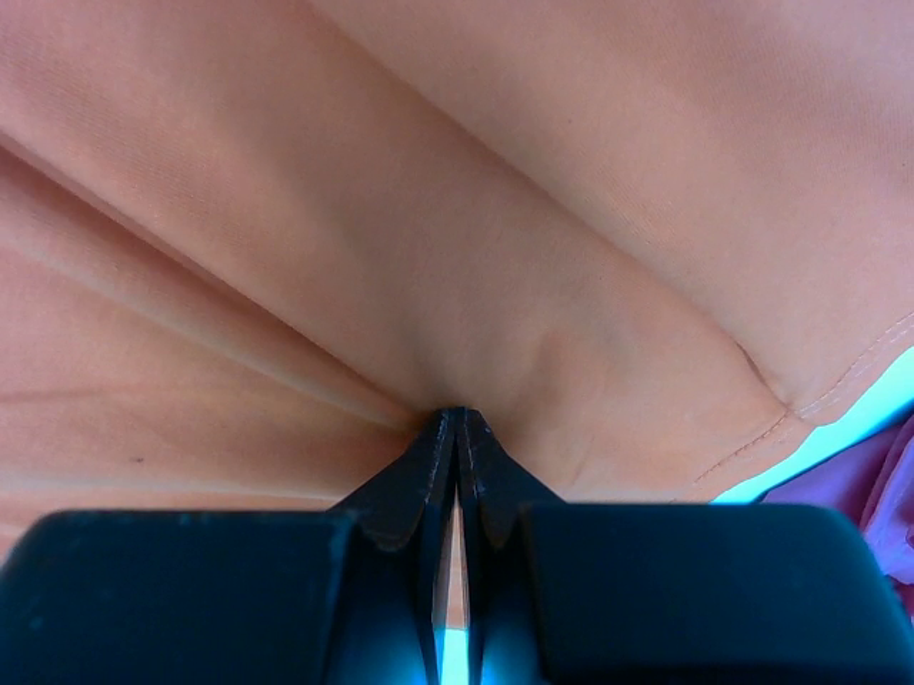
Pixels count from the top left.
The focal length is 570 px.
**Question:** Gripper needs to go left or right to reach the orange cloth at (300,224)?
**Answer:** Left

